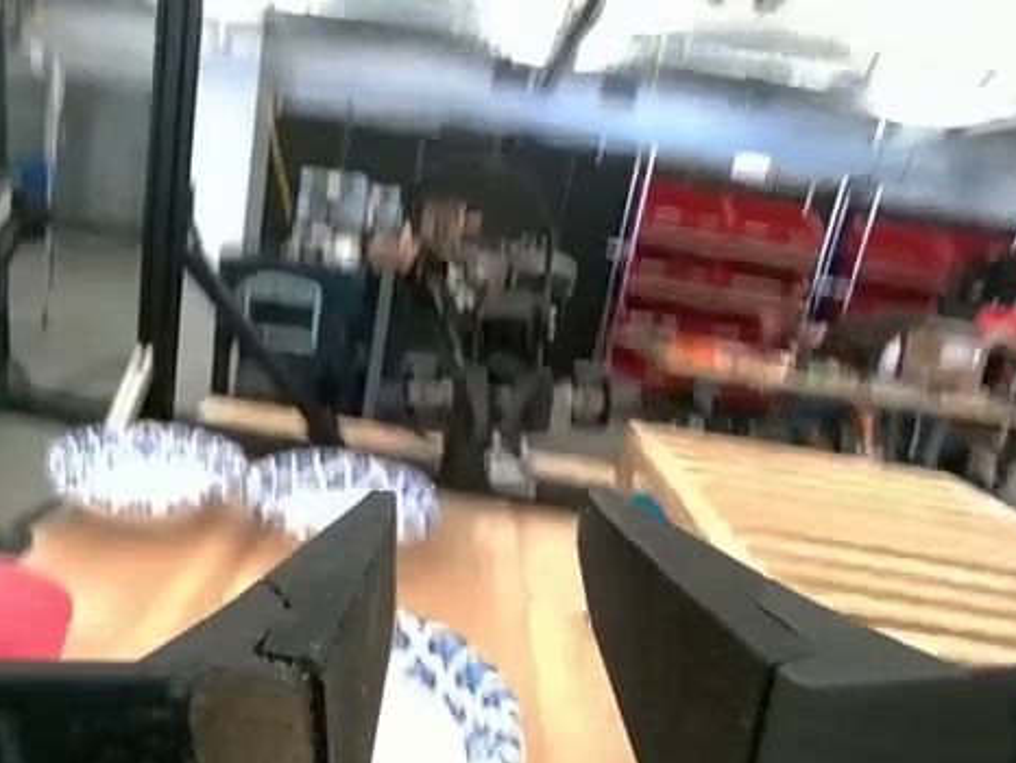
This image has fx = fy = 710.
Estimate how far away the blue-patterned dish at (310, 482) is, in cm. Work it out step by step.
Actual size ~ 17.9 cm
Edge pixels: (247, 492), (436, 496)
Size in pixels = sqrt((436 - 247)**2 + (496 - 492)**2) = 189 px
Distance = focal length * actual size / size in pixels = 710 * 17.9 / 189 = 67.2 cm
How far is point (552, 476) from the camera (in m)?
0.839
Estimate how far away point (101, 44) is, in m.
4.087
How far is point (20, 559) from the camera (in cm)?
52.2
